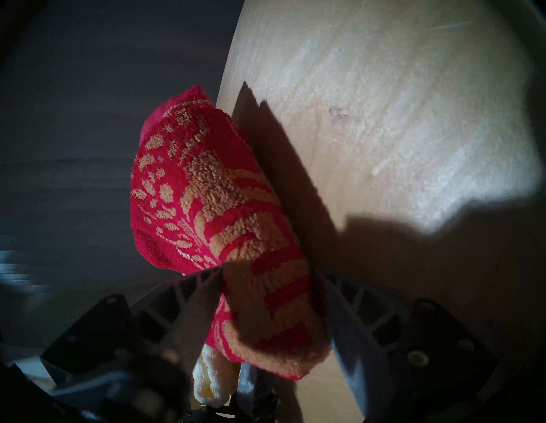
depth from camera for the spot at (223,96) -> I'd estimate 0.229 m.
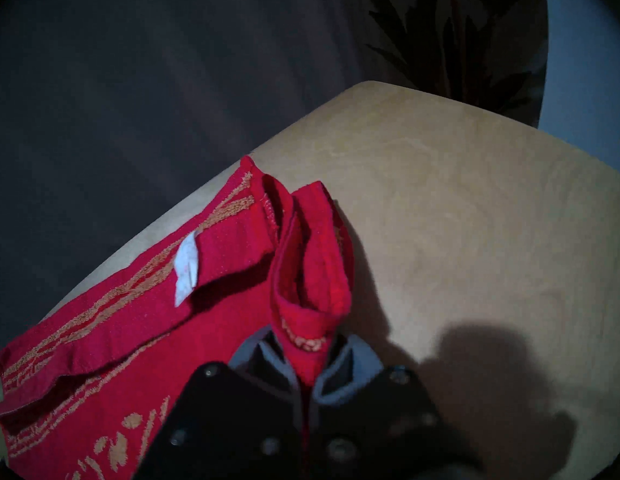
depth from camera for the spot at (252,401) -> I'd estimate 0.064 m.
